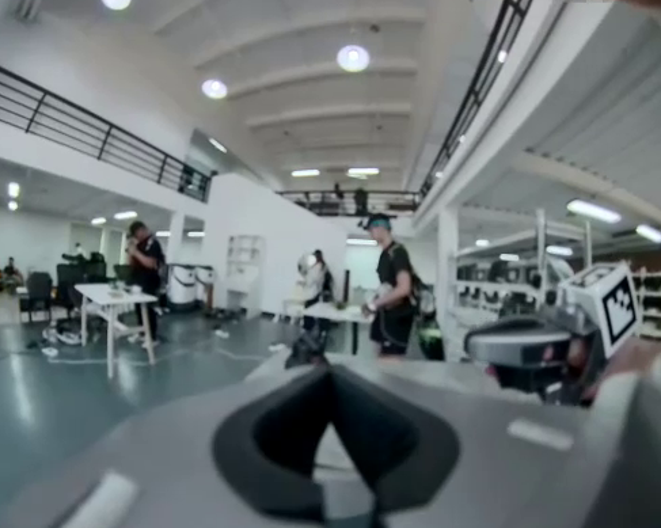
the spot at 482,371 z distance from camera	0.76 m
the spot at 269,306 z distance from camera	4.52 m
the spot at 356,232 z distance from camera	5.73 m
